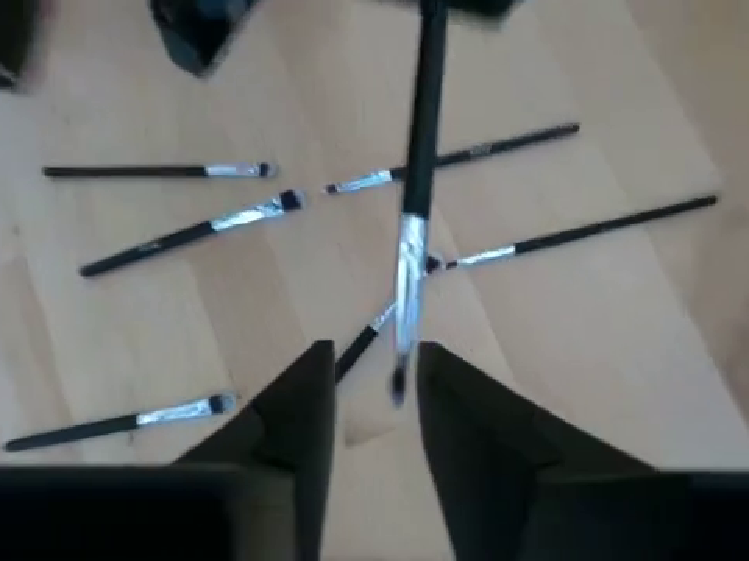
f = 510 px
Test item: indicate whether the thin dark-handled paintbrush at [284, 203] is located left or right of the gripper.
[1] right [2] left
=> [2]
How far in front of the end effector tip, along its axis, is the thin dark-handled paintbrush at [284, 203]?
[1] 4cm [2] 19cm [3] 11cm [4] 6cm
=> [2]
